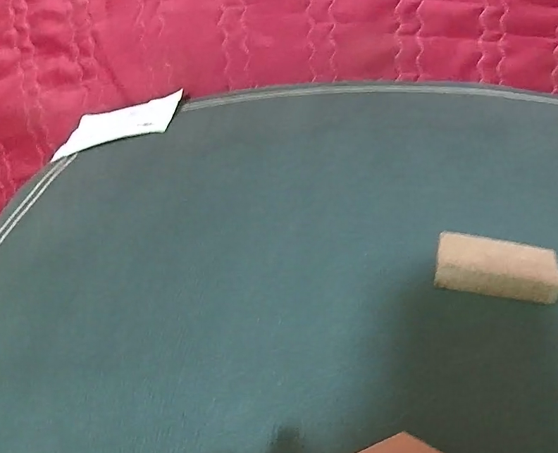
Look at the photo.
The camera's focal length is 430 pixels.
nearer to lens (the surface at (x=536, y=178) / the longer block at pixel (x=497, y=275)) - The longer block at pixel (x=497, y=275).
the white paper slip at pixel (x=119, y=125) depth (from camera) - 48.1 centimeters.
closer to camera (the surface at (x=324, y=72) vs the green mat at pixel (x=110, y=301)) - The green mat at pixel (x=110, y=301).
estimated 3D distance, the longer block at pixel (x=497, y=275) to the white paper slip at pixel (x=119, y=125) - 44.3 centimeters.
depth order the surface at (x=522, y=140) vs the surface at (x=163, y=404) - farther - The surface at (x=522, y=140).
